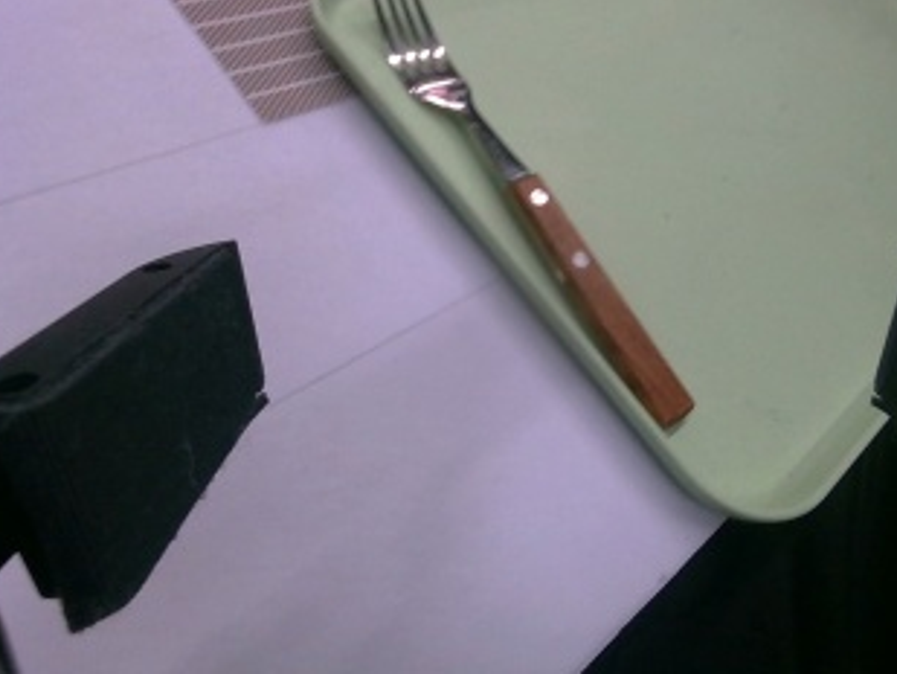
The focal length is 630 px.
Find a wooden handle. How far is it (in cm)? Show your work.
Pixel: (622, 335)
Edge pixels: (515, 180), (678, 420)
Apparent size = √((678 - 515)² + (420 - 180)²) = 290 px
Real size ≈ 10.0 cm
Depth = focal length × real size / apparent size = 630 × 10.0 / 290 = 21.7 cm
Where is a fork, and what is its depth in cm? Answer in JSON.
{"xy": [419, 62], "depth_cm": 25.1}
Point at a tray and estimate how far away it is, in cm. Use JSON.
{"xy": [776, 129], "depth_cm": 30.3}
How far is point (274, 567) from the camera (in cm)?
15.6
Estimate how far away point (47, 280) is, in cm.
17.2
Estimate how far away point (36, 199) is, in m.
0.182
